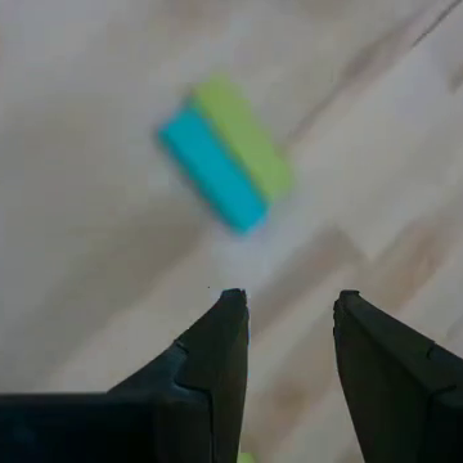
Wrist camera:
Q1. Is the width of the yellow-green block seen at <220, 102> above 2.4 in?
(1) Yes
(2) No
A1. (2)

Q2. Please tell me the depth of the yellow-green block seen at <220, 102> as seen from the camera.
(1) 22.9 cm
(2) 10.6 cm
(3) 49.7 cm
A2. (1)

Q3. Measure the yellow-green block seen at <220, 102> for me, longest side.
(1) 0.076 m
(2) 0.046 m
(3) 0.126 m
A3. (1)

